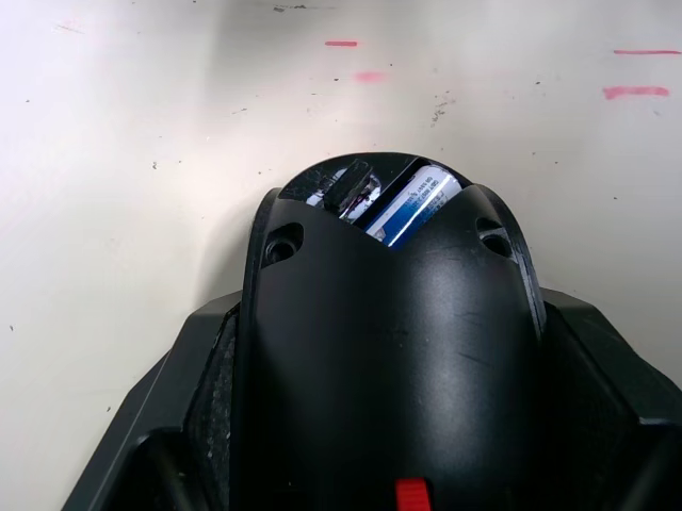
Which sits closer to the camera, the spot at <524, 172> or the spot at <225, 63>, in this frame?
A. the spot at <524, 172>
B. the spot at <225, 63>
A.
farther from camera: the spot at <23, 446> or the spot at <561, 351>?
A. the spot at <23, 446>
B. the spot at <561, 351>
A.
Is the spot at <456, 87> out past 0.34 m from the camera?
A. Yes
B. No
B.
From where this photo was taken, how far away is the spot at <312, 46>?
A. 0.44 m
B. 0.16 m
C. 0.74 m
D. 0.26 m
B.
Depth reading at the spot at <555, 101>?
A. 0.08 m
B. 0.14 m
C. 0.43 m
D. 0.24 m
B.
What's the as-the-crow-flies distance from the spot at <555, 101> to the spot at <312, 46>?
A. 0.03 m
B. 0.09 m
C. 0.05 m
B.
